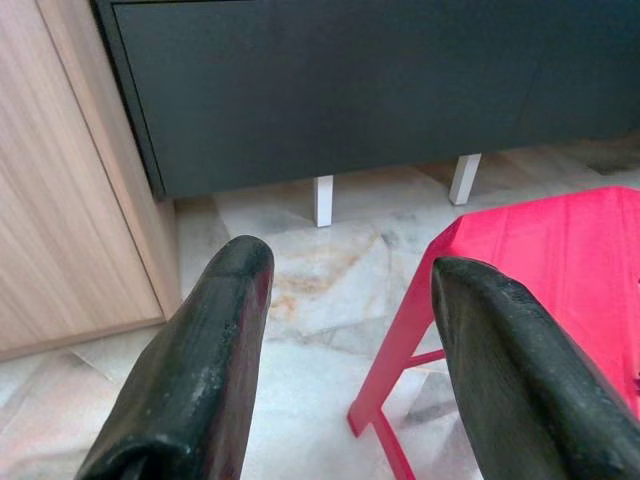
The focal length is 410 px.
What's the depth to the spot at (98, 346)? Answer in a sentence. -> In camera coordinates, the spot at (98, 346) has a depth of 0.763 meters.
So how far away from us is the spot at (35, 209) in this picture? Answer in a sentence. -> The spot at (35, 209) is at a depth of 0.514 meters.
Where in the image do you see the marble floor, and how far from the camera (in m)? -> (300, 299), 0.868 meters
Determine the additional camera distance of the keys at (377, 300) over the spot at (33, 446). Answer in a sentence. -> I can't see the keys here.
